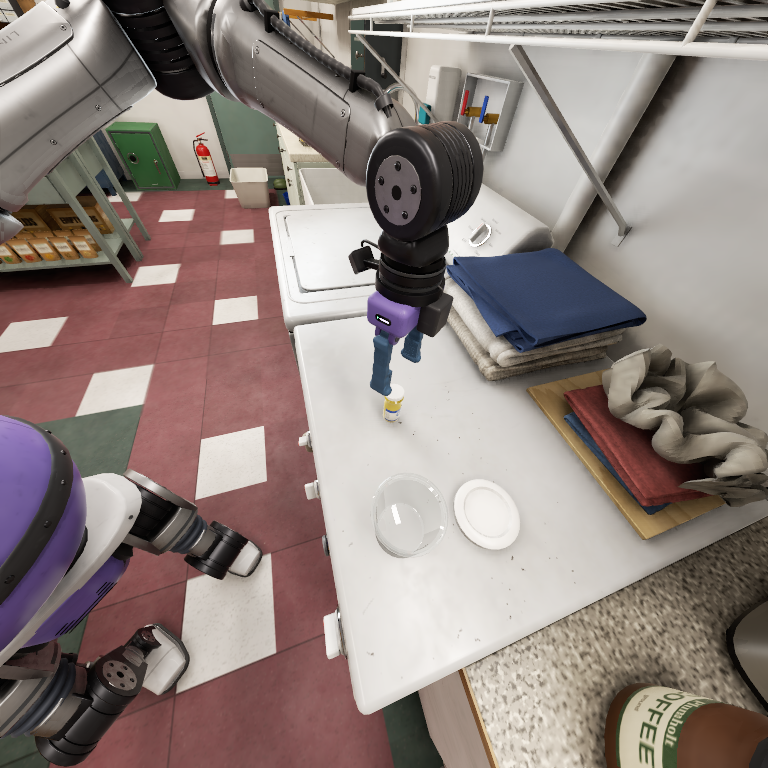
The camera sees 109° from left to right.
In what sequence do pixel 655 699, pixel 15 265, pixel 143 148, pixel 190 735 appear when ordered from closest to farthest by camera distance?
pixel 655 699 < pixel 190 735 < pixel 15 265 < pixel 143 148

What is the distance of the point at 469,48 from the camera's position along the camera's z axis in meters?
0.96

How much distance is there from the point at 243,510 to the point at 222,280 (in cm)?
190.8

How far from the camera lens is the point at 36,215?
6.722 ft

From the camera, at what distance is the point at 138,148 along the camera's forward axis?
10.045 ft

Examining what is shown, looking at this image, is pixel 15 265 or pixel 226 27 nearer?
pixel 226 27

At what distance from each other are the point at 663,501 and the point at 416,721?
105.3cm

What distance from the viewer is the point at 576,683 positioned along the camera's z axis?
32.2 centimetres

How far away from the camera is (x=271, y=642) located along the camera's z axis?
0.95m

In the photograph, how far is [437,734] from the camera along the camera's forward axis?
711 mm

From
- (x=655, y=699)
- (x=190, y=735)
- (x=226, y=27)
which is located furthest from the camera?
(x=190, y=735)

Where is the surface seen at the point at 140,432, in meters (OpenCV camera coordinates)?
(-1.236, 0.246, 1.393)

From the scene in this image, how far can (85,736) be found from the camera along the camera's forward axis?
566 millimetres

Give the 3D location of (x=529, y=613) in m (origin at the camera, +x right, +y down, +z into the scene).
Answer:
(0.170, 0.269, 0.321)

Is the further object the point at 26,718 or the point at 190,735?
the point at 190,735

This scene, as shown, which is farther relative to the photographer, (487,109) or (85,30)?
(487,109)

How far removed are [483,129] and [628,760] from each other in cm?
144.3

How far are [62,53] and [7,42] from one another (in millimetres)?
36

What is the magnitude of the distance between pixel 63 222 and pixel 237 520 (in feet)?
9.09

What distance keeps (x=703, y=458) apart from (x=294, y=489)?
1.29 metres

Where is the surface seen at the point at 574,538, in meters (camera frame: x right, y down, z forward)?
(0.260, 0.211, 0.375)

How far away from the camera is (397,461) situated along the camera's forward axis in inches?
16.82

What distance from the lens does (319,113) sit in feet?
0.69
